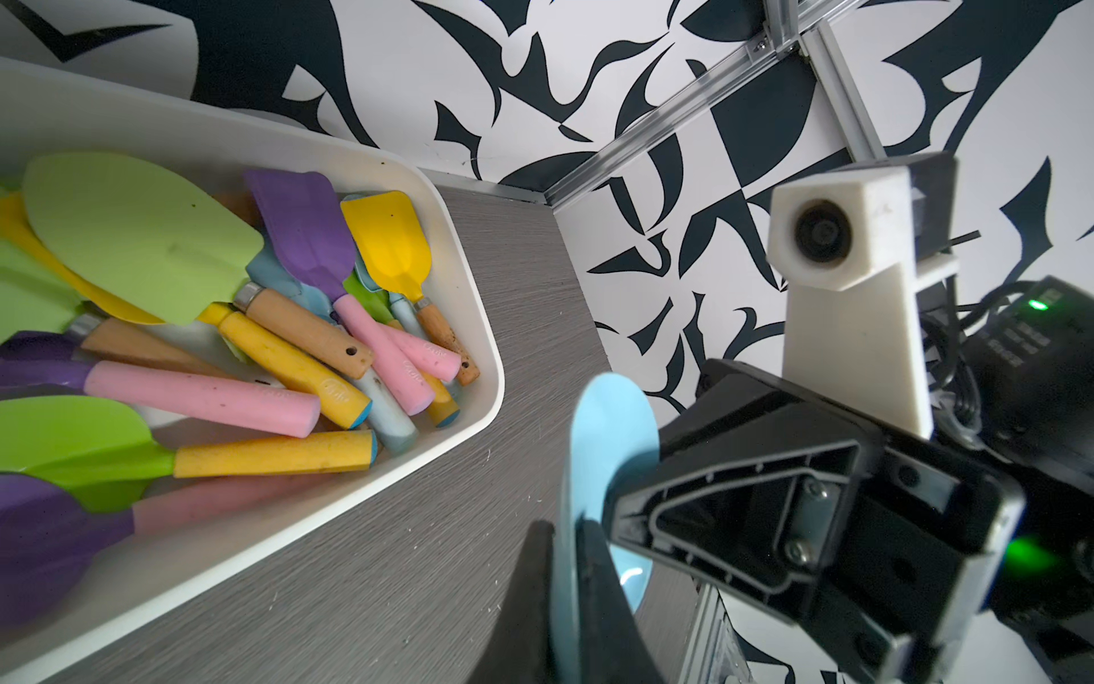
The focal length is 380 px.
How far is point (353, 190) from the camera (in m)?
0.350
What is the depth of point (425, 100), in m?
0.415
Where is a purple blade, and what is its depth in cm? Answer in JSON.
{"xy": [309, 233], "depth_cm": 29.0}
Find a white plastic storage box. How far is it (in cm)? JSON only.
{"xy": [104, 602], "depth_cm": 16.5}
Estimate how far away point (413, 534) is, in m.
0.330
